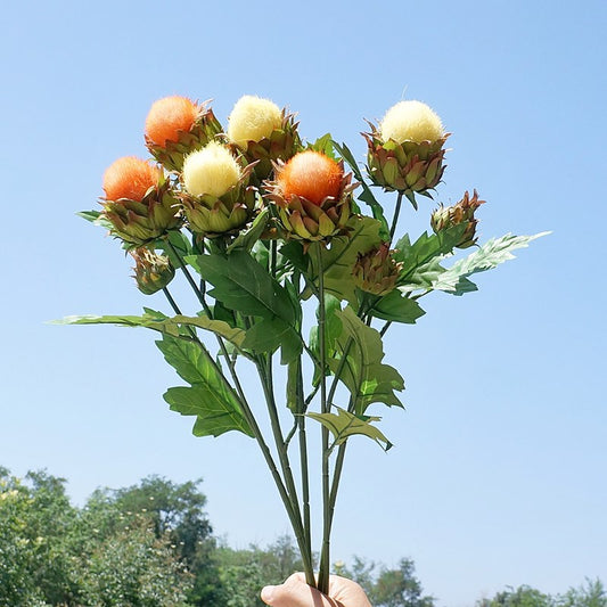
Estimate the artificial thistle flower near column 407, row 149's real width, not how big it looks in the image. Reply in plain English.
For the artificial thistle flower near column 407, row 149, the width is 0.08 m.
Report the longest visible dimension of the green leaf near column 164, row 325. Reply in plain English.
Measured end to end, the green leaf near column 164, row 325 is approximately 0.17 m.
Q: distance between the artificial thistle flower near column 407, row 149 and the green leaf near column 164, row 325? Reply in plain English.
The 3D distance between the artificial thistle flower near column 407, row 149 and the green leaf near column 164, row 325 comes to 0.27 m.
